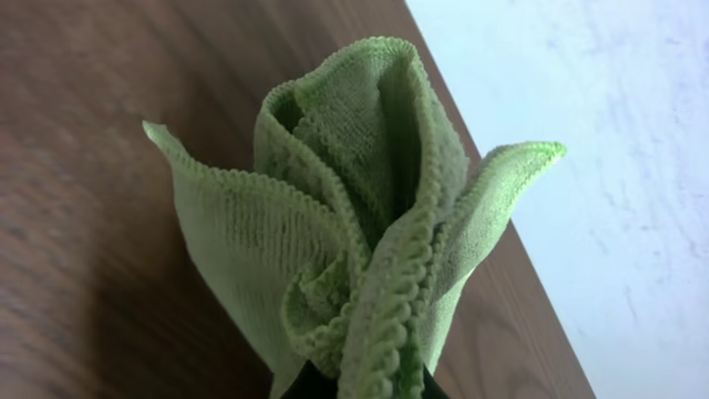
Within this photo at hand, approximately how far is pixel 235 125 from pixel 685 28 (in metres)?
0.249

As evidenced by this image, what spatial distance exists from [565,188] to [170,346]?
0.297 m

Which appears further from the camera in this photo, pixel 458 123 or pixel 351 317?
pixel 458 123

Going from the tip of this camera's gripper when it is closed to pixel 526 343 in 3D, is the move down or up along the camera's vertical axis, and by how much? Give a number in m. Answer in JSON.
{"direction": "down", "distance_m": 0.092}

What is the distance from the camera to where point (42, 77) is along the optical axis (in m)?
0.107

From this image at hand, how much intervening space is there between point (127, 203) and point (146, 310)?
3.6cm

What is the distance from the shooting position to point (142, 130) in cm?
12.3

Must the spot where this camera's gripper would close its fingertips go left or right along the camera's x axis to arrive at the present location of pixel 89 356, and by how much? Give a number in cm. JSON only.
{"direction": "left", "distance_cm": 8.1}

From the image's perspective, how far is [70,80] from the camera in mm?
111

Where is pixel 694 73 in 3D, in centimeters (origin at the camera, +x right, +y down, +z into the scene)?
(19.9, -7.4, 21.1)

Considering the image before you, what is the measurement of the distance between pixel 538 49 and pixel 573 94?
4.1cm

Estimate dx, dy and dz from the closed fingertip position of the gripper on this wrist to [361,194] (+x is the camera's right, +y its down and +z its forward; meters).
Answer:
(0.002, -0.035, 0.007)

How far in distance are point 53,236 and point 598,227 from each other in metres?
0.356

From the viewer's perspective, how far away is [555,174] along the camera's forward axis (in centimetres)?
28.9

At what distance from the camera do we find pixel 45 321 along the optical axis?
0.337ft

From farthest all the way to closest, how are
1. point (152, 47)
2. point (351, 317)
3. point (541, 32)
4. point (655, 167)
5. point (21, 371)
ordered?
1. point (655, 167)
2. point (541, 32)
3. point (152, 47)
4. point (21, 371)
5. point (351, 317)

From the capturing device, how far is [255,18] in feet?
0.514

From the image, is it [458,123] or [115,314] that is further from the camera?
[458,123]

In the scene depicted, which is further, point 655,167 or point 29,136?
point 655,167

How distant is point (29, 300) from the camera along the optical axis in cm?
10.1

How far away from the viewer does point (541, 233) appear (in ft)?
1.084

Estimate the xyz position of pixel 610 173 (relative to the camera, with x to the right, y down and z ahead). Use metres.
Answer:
(0.192, -0.020, 0.270)

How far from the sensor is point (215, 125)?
0.462 feet

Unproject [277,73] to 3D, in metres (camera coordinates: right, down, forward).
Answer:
(-0.036, -0.057, 0.162)

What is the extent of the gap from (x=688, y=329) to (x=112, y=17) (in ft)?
1.589

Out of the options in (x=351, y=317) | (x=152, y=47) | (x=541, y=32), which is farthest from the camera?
(x=541, y=32)

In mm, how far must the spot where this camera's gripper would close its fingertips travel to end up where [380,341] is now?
35
